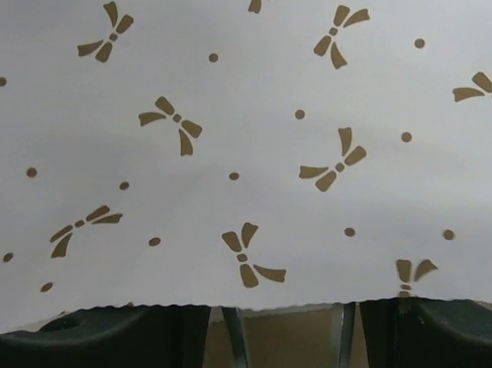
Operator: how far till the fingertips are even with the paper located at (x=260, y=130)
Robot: 0.011 m
